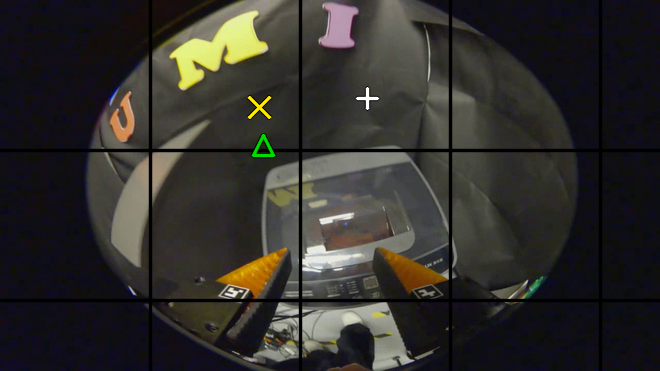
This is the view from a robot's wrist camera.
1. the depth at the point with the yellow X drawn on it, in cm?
46
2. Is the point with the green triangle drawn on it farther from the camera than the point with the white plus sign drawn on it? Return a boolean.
true
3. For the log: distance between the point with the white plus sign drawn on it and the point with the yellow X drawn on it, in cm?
39
